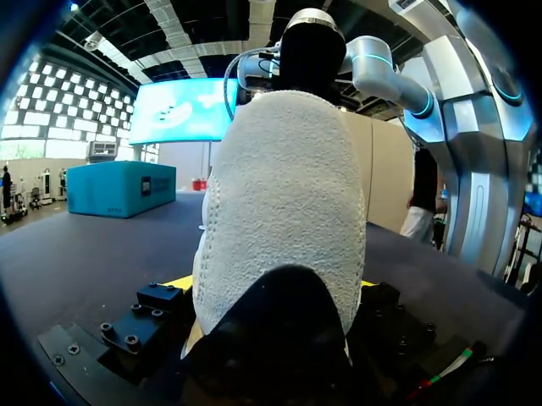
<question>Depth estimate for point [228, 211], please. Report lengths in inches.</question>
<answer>2.6 in</answer>
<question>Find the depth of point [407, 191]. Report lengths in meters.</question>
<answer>2.186 m</answer>
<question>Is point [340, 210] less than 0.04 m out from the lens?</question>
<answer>no</answer>
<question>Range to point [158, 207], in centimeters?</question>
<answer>49.8 cm</answer>
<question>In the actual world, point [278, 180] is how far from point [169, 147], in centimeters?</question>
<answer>280.1 cm</answer>
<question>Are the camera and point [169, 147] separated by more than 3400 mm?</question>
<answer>no</answer>
